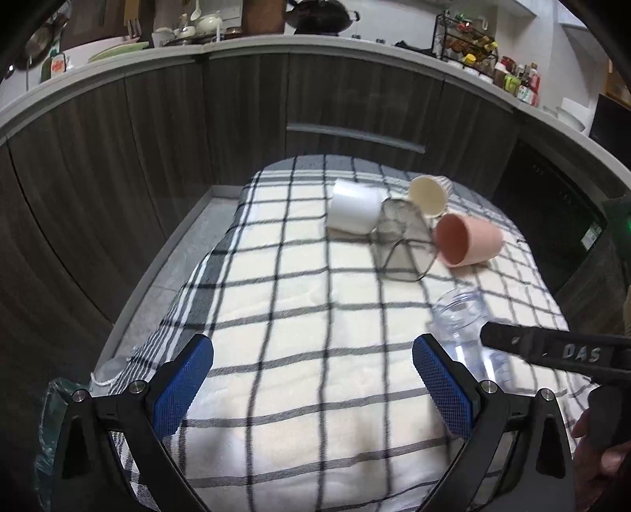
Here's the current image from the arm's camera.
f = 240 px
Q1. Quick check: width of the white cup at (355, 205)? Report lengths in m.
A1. 0.064 meters

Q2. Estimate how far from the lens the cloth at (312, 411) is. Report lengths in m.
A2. 0.177 meters

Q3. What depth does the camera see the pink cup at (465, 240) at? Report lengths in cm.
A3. 27.5 centimeters

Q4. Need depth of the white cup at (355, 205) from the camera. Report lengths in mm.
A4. 290 millimeters

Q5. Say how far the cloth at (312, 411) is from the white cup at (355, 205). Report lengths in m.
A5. 0.234 meters

